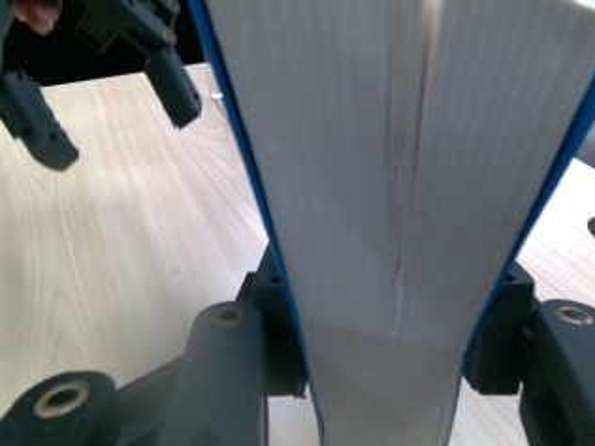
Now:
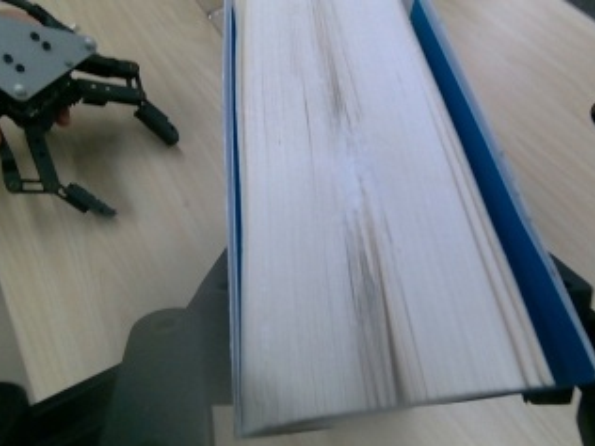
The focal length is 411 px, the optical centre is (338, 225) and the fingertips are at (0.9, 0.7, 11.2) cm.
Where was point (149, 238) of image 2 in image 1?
[126, 301]
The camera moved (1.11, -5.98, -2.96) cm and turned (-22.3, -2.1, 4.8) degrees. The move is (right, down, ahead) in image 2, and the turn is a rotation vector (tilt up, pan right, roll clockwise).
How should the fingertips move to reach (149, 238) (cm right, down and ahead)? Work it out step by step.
Match in image 1: (126, 301)
Lens distortion: small
With the camera's turn undone = (126, 301) rotated by (22.3, 2.1, -4.8) degrees = (146, 156)
Shift in y = 156 - 238 = -82 px
Pixels from centre = 156 - 225 = -69 px
Depth = (focal length × move down - pixels from centre × move ahead) / shift = (411 × (-5.98) - (-69) × (-2.96)) / (-82) = (-2457.78 - 204.24) / (-82) = -2662.02 / (-82) = 32.5 cm
Right of the camera = (x - centre x) × depth / focal length = (149 - 338) × 32.5 / 411 = -14.9 cm
Down from the camera = (y - centre y) × depth / focal length = (238 - 225) × 32.5 / 411 = 1.0 cm
From the fingertips = (right, down, depth) - fingertips = (-14.9, 1.0, 32.5) - (0.9, 0.7, 11.2) = (-15.8, 0.3, 21.3) cm
Between the fingers? no
